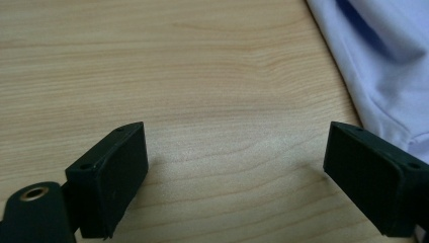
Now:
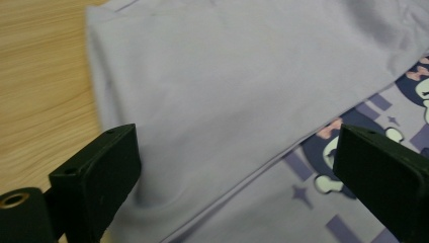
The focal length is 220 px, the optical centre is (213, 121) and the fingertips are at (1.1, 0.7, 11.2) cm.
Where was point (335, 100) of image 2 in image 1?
out of view
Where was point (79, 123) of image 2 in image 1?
[303, 42]
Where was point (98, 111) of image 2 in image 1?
[327, 35]
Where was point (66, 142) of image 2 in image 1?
[296, 53]
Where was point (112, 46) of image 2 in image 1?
out of view
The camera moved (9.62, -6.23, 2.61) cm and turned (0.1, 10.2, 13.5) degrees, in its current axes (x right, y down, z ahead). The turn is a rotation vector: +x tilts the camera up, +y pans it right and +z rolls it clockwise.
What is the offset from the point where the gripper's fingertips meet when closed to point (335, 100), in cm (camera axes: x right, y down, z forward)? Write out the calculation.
Match in image 1: out of view, so can't triangulate
Depth by eye ≈ 13.7 cm
Right of the camera = (x - centre x) · depth / focal length = (335 - 213) · 13.7 / 220 = 7.6 cm
Down from the camera = (y - centre y) · depth / focal length = (100 - 121) · 13.7 / 220 = -1.3 cm
Offset = (right, down, depth) - fingertips = (7.6, -1.3, 13.7) - (1.1, 0.7, 11.2) = (6.5, -2.0, 2.5) cm
If I closed now, would that point be between the fingertips? no
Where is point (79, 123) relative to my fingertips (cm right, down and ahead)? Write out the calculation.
Match in image 1: (303, 42)
Lens distortion: small
Without the rotation = (303, 42) rotated by (-0.1, -10.2, -13.5) degrees = (241, 33)
Shift in x = 241 - 79 = 162 px
Pixels from centre = 241 - 213 = 28 px
Depth = (focal length · move right - pixels from centre · move ahead) / shift = (220 · 9.62 - 28 · 2.61) / 162 = (2116.4 - 73.08) / 162 = 2043.32 / 162 = 12.6 cm
Right of the camera = (x - centre x) · depth / focal length = (79 - 213) · 12.6 / 220 = -7.7 cm
Down from the camera = (y - centre y) · depth / focal length = (123 - 121) · 12.6 / 220 = 0.1 cm
Offset = (right, down, depth) - fingertips = (-7.7, 0.1, 12.6) - (1.1, 0.7, 11.2) = (-8.8, -0.6, 1.4) cm
If I closed now, would that point be between the fingertips? no
